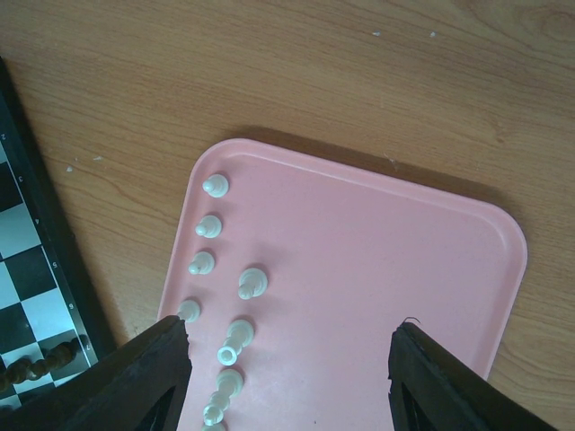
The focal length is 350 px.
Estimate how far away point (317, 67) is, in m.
0.234
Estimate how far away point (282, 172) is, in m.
0.239
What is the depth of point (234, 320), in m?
0.250
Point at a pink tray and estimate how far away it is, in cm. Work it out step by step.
Pixel: (362, 250)
Edge pixels: (168, 273), (494, 354)
Size in pixels = √((494 − 168)² + (354 − 273)²) = 336 px
Real size ≈ 22.2 cm
Depth = focal length × real size ÷ size in pixels = 350 × 22.2 ÷ 336 = 23.1 cm
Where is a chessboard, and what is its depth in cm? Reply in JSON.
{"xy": [50, 309], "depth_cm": 25.0}
